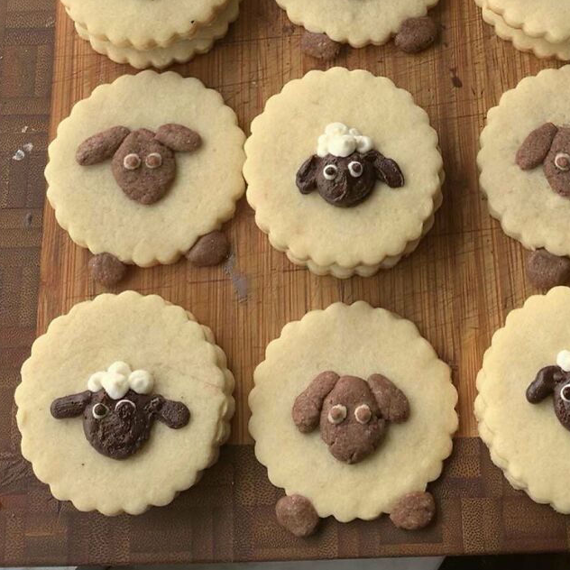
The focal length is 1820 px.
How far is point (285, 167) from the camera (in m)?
0.544
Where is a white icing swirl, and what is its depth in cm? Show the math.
Location: (121, 378)
Endpoints: (91, 378), (151, 378)
Size in pixels = 151 - 91 = 60 px
Real size ~ 1.7 cm
Distance from the camera = focal length * real size / size in pixels = 1820 * 1.7 / 60 = 51.6 cm
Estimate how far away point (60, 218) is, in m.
0.546
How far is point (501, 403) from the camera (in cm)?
52.2
